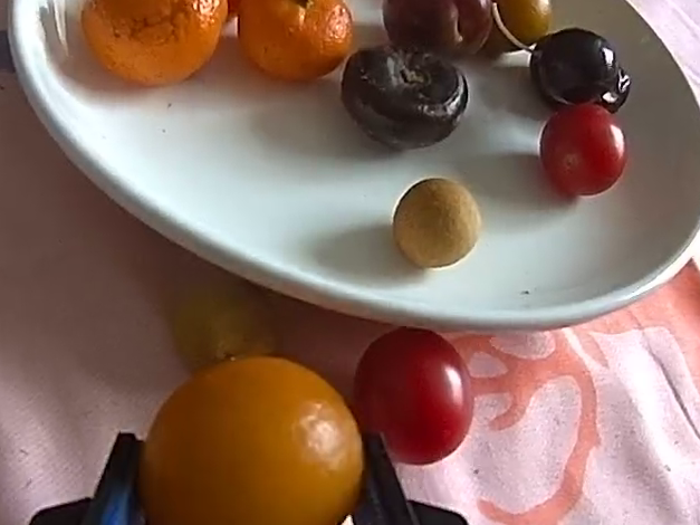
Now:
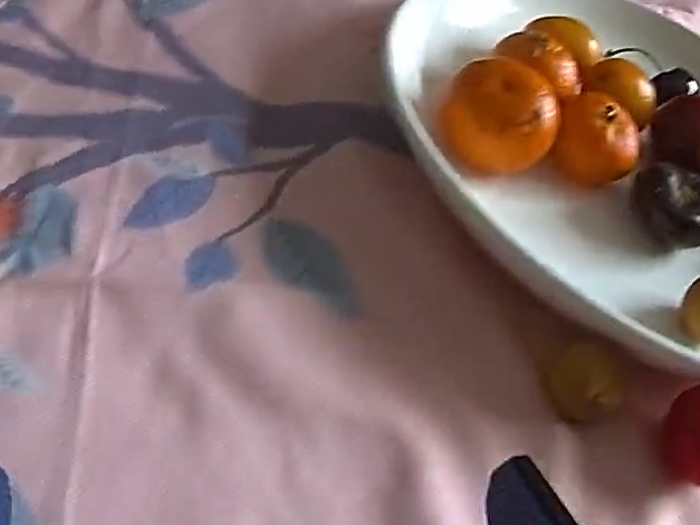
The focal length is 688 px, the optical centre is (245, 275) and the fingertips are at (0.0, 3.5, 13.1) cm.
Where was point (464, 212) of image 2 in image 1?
[62, 139]
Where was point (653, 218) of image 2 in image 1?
[363, 114]
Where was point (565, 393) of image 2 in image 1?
[191, 352]
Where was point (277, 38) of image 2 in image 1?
out of view
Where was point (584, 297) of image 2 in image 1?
[191, 229]
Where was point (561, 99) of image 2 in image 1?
out of view
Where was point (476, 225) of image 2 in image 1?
[73, 153]
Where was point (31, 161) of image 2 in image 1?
out of view
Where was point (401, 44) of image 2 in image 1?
out of view
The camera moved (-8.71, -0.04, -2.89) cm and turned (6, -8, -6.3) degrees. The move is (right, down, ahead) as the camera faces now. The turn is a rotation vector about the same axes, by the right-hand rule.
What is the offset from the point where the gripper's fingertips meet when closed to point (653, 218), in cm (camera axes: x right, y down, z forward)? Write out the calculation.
Same point in image 1: (363, 114)
Lens distortion: too large to triangulate
Estimated depth ≈ 22.6 cm
Right of the camera ≈ 15.4 cm
Down from the camera ≈ -2.1 cm
Offset = (right, down, depth) - fingertips = (15.4, -2.1, 22.6) - (0.0, 3.5, 13.1) = (15.4, -5.6, 9.5) cm
Between the fingers? no
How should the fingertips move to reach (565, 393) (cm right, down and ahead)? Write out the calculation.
Same point in image 1: (191, 352)
Lens distortion: too large to triangulate
Estimated depth ≈ 18.6 cm
Right of the camera ≈ 9.5 cm
Down from the camera ≈ 3.5 cm
Offset = (right, down, depth) - fingertips = (9.5, 3.5, 18.6) - (0.0, 3.5, 13.1) = (9.5, 0.0, 5.5) cm
Between the fingers? no
